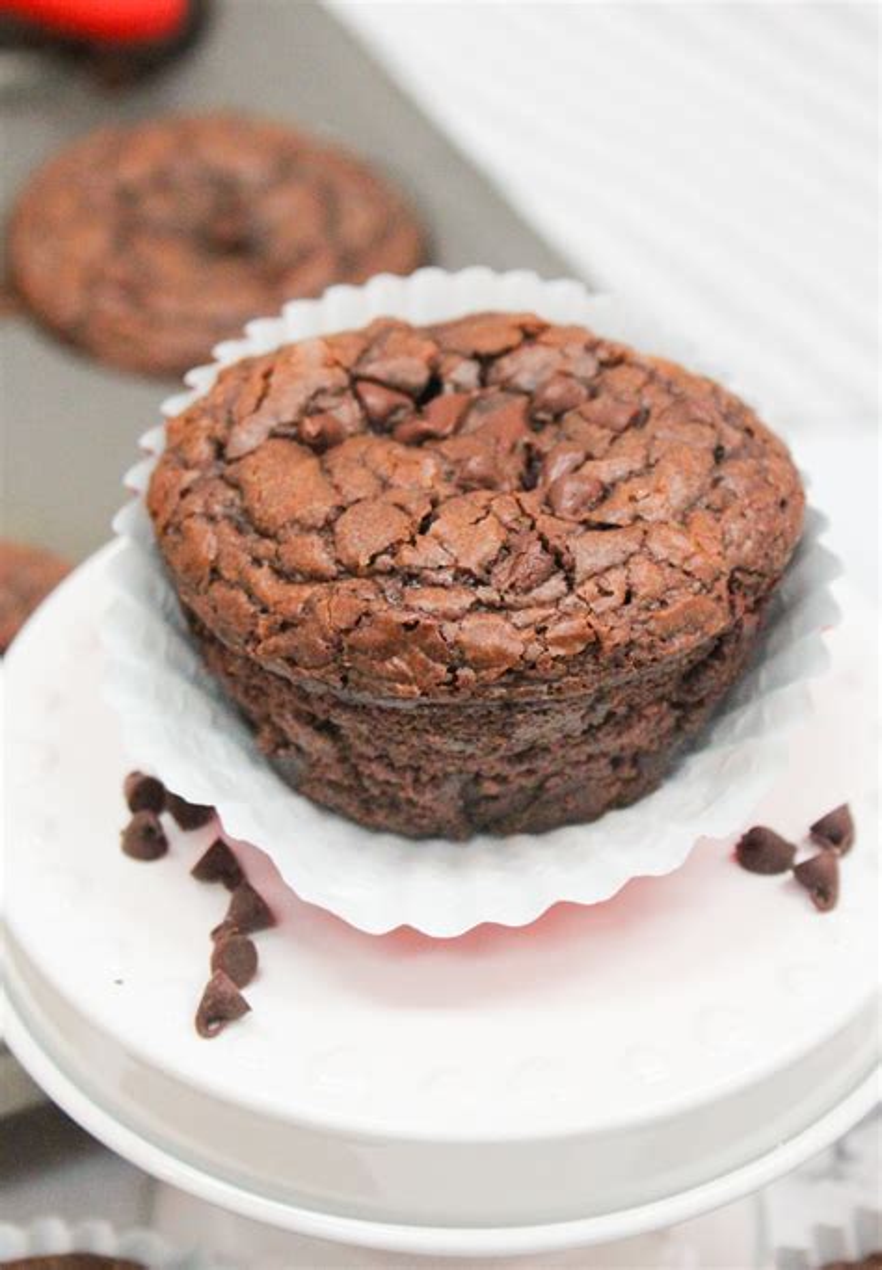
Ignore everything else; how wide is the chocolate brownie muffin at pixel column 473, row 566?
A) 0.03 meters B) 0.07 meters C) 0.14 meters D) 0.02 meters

B

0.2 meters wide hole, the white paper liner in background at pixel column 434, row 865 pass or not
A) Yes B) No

A

